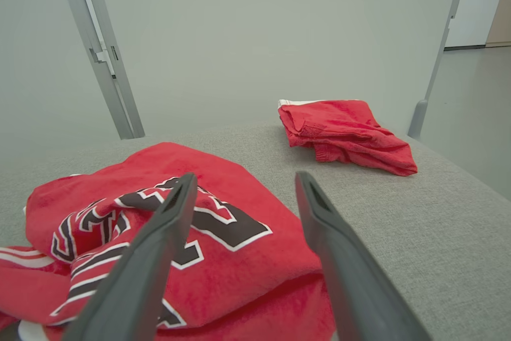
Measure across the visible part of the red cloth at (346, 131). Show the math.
Actual size ≈ 16.1 cm
Opposite edges: (282, 120), (405, 142)
Size in pixels = sqrt((405 - 282)^2 + (142 - 120)^2) = 125 px
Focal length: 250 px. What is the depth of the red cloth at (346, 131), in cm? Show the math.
Distance = focal length * actual size / size in pixels = 250 * 16.1 / 125 = 32.2 cm
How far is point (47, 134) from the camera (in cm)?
71.6
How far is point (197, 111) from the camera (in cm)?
74.9
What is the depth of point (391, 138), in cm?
32.0
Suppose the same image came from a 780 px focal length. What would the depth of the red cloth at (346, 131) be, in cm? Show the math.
Distance = focal length * actual size / size in pixels = 780 * 16.1 / 125 = 100.5 cm
